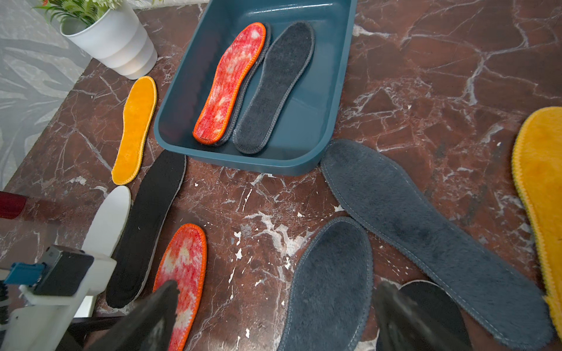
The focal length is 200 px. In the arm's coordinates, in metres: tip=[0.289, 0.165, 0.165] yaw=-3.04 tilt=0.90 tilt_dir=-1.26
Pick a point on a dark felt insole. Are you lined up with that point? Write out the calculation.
Dark felt insole: pixel (332, 282)
Where the gripper would land if lowered vertically: (307, 277)
Gap right in the image: about 0.027 m
Gap up in the image: about -0.005 m
Image right, in the arm's axes = (cos(yaw), sin(yaw)) = (cos(-3.04), sin(-3.04)) = (-0.995, -0.101)
Image up, in the arm's axes = (-sin(yaw), cos(yaw)) = (0.101, -0.995)
Move = gap right * image right + gap up * image up = 0.027 * (-0.995, -0.101) + (-0.005) * (0.101, -0.995) = (-0.027, 0.002) m
New position = tip + move = (0.289, 0.165) + (-0.027, 0.002) = (0.262, 0.167) m
Distance to move = sqrt((-0.027)^2 + 0.002^2) = 0.027 m
Lined up (within 0.02 m)? 0.027 >= 0.02, so no
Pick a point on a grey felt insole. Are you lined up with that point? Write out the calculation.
Grey felt insole: pixel (273, 88)
Where the gripper would land if lowered vertically: (307, 277)
Gap right in the image: about -0.038 m
Gap up in the image: about 0.260 m
Image right, in the arm's axes = (cos(yaw), sin(yaw)) = (cos(-3.04), sin(-3.04)) = (-0.995, -0.101)
Image up, in the arm's axes = (-sin(yaw), cos(yaw)) = (0.101, -0.995)
Move = gap right * image right + gap up * image up = -0.038 * (-0.995, -0.101) + 0.260 * (0.101, -0.995) = (0.064, -0.255) m
New position = tip + move = (0.289, 0.165) + (0.064, -0.255) = (0.353, -0.090) m
Distance to move = sqrt(0.064^2 + (-0.255)^2) = 0.263 m
Lined up (within 0.02 m)? 0.263 >= 0.02, so no
